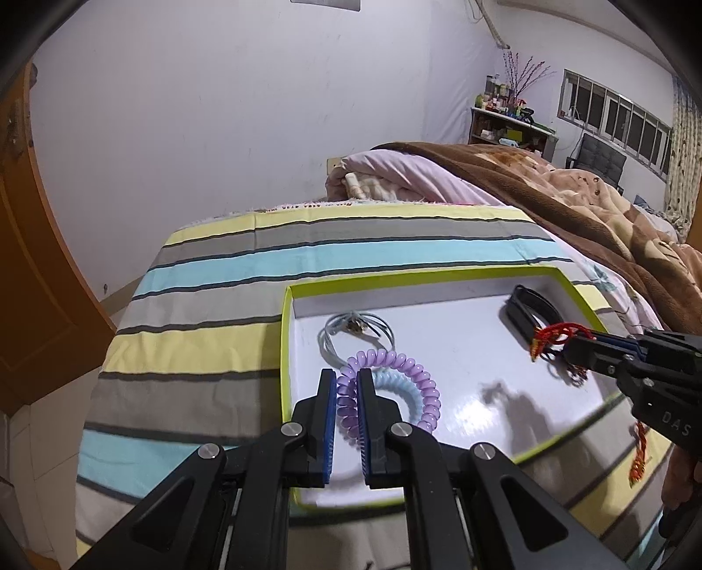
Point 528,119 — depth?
Roughly 147.8 cm.
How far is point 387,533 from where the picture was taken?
Roughly 10.8 cm.
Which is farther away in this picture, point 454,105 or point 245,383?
Point 454,105.
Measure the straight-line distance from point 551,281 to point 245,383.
Roughly 31.3 cm.
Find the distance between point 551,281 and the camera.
Roughly 23.5 cm.
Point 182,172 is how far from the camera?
Roughly 83.9 cm.
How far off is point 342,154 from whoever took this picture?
Roughly 128.0 cm.
